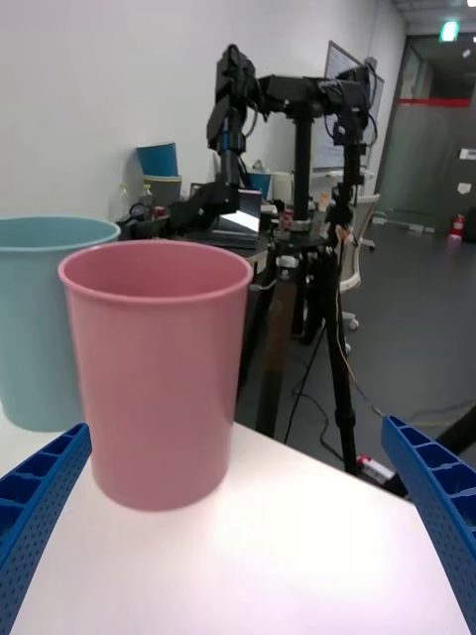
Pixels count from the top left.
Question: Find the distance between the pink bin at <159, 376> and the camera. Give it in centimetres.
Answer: 30.0 centimetres

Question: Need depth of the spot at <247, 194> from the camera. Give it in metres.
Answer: 1.903 metres

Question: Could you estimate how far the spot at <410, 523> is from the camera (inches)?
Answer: 14.8 inches

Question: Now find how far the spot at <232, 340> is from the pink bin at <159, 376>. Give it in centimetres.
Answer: 6.8 centimetres

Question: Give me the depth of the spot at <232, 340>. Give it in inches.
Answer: 12.9 inches

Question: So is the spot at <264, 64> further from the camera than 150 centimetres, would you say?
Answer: Yes

